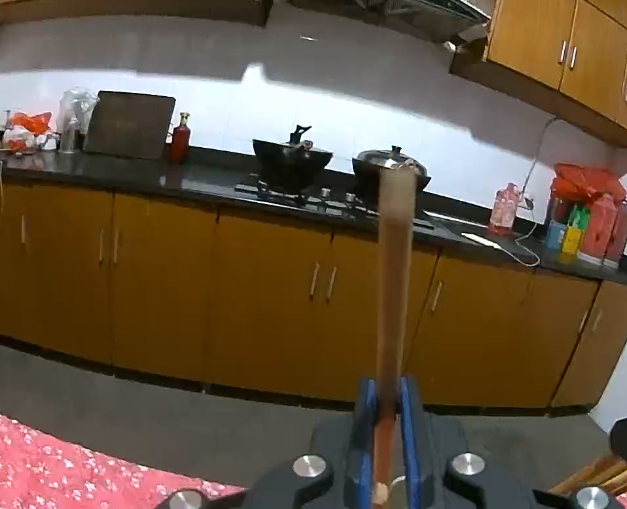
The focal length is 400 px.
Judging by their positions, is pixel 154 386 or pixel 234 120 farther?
pixel 234 120

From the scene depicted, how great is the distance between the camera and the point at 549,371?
1509 mm

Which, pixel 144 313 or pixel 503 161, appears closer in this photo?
pixel 144 313

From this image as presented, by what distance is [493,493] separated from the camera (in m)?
0.062

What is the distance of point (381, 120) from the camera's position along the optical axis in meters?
1.747

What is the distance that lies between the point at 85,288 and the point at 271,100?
1.090 m

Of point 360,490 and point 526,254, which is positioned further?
point 526,254

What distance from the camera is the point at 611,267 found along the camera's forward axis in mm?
1568

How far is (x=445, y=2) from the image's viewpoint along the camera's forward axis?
121.5cm

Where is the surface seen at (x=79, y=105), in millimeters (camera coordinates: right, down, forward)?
(-1108, -694, 1545)

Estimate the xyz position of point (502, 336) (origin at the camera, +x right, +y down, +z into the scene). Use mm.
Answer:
(740, 321, 1439)

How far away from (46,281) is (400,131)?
5.311 feet

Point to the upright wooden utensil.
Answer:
[390,321]

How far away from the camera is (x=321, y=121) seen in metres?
1.735

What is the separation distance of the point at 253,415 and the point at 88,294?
2.483 feet

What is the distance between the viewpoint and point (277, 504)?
0.066 m

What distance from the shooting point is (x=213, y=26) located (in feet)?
5.247

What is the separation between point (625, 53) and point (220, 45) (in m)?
1.895
